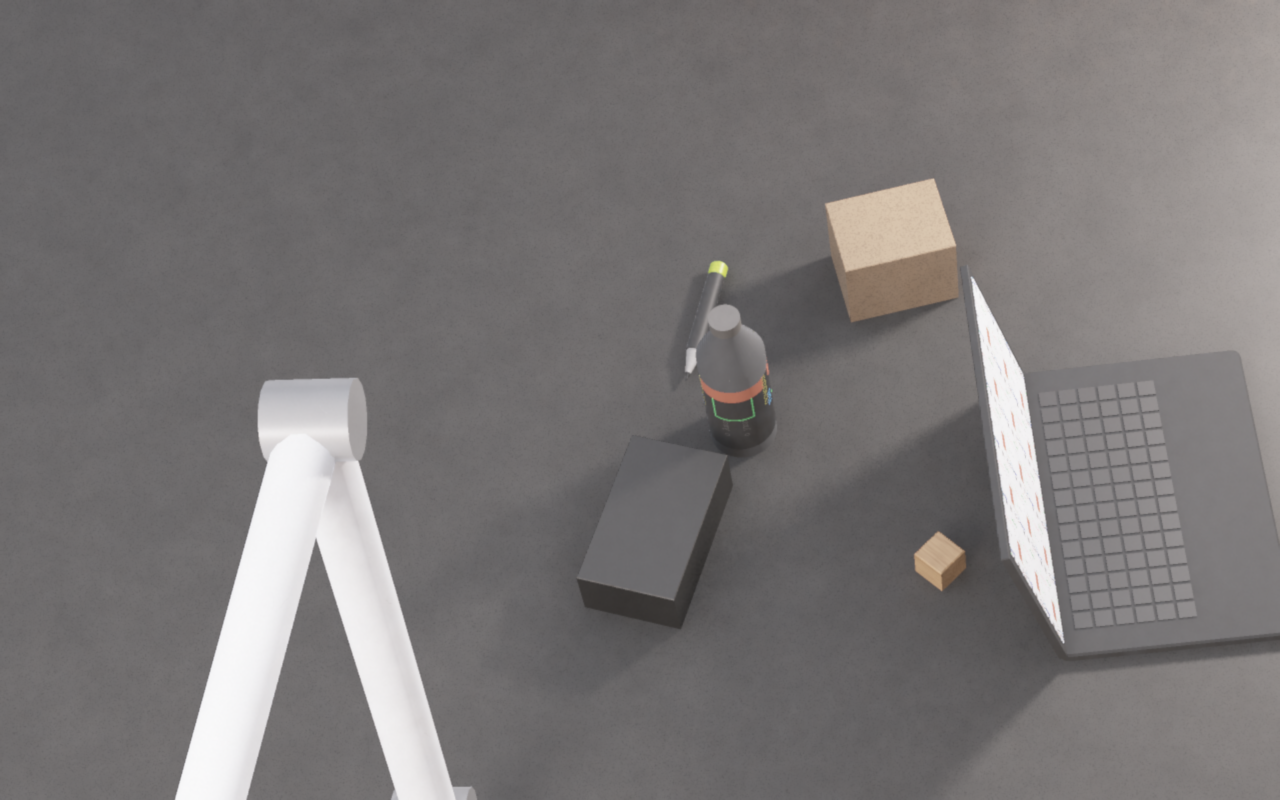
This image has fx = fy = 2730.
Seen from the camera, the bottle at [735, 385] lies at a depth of 257 cm.
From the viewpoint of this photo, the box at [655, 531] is 257 cm away.
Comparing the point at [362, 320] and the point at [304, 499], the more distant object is the point at [362, 320].
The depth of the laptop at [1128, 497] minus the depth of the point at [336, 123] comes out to -40 cm.
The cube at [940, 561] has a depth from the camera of 254 cm.
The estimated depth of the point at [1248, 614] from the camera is 250 cm.
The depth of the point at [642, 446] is 263 cm.
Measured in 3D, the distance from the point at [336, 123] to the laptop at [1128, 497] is 97 cm.
